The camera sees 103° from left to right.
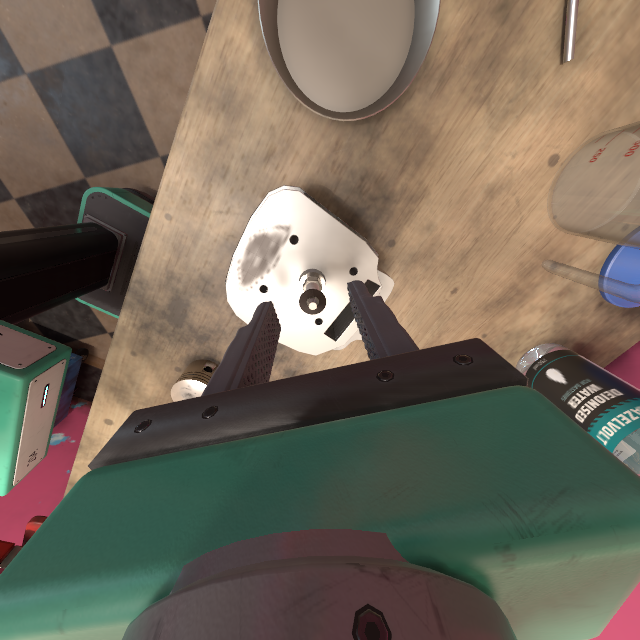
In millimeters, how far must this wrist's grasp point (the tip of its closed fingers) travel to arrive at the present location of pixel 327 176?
161

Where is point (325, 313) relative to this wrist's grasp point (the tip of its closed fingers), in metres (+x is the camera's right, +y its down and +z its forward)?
(0.011, 0.004, 0.069)

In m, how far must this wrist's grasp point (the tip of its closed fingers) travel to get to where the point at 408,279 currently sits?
0.179

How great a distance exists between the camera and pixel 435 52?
8.80 inches

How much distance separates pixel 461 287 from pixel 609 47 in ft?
0.783

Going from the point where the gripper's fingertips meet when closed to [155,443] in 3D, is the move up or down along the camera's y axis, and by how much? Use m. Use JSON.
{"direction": "down", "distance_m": 0.042}

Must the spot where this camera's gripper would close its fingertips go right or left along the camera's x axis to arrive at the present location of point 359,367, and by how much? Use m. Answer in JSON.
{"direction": "right", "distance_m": 0.017}

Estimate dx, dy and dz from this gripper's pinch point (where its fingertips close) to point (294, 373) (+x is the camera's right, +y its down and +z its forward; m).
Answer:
(-0.033, 0.090, 0.187)

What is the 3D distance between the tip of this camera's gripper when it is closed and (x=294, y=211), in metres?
0.087

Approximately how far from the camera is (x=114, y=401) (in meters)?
0.384

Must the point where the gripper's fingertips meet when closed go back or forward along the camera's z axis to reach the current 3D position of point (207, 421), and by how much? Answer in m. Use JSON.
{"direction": "back", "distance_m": 0.117}

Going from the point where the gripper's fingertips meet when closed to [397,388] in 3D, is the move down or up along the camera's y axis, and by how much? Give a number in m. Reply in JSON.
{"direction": "down", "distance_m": 0.027}

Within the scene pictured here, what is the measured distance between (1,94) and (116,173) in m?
0.403

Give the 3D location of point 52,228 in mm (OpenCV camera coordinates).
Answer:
(-753, -257, 705)

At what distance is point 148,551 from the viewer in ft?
0.139

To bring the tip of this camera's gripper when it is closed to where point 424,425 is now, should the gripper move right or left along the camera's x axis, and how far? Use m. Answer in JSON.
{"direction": "right", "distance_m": 0.027}

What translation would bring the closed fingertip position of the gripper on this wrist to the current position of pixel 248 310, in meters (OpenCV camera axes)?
(-0.066, 0.001, 0.065)

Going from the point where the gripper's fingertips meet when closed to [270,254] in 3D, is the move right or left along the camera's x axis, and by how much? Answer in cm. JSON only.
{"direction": "left", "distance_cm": 3.9}

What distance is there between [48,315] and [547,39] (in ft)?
6.277

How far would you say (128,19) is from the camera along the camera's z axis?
0.830 meters
